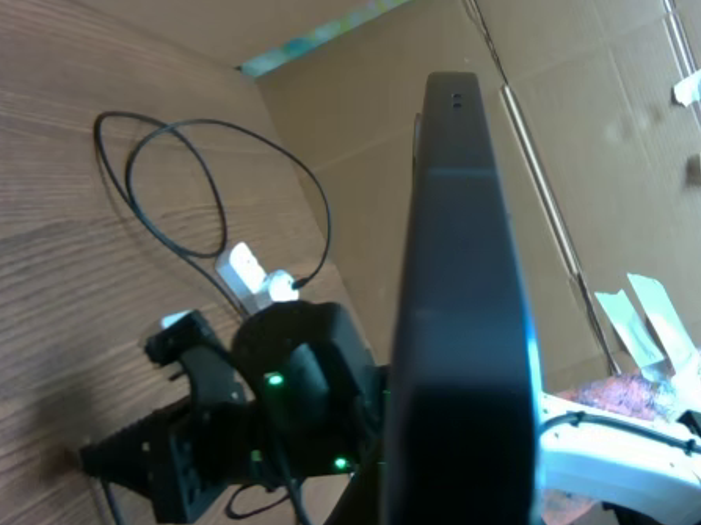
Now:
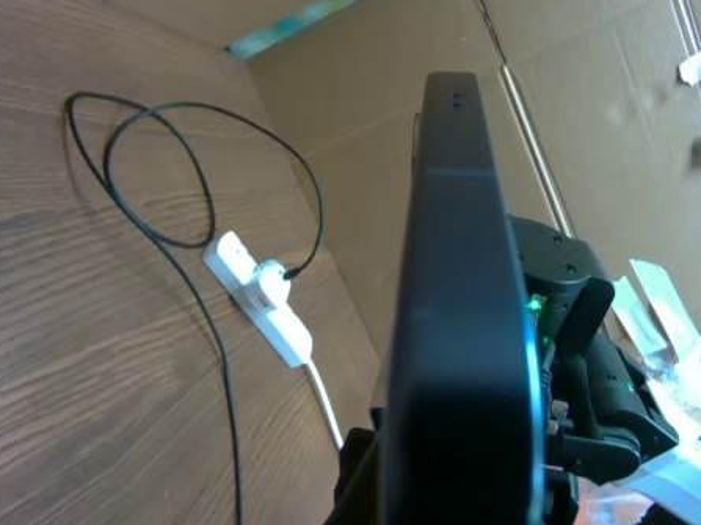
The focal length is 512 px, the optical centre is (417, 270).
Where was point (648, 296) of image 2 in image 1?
[645, 310]
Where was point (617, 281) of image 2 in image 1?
[614, 294]
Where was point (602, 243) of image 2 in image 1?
[601, 258]
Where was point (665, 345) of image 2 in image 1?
[662, 358]
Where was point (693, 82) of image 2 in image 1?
[688, 103]
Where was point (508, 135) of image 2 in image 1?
[509, 152]
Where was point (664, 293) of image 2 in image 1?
[660, 307]
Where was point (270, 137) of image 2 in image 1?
[279, 152]
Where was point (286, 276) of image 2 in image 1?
[294, 286]
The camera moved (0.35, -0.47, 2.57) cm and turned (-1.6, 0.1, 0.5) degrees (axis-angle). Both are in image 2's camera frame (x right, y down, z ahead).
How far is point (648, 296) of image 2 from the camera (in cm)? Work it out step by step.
Same point in image 1: (645, 310)
Lens distortion: small
Corrected for the turn = (645, 310) rotated by (1.6, -0.1, -0.5) degrees = (644, 294)
Disparity in x = 644 - 648 = -4 px, too small to triangulate
Depth by eye: about 94.7 cm
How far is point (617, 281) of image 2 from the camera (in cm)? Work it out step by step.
Same point in image 1: (614, 294)
Lens distortion: small
Corrected for the turn = (614, 294) rotated by (1.6, -0.1, -0.5) degrees = (613, 278)
Disparity in x = 613 - 617 = -4 px, too small to triangulate
Depth by eye: about 94.6 cm
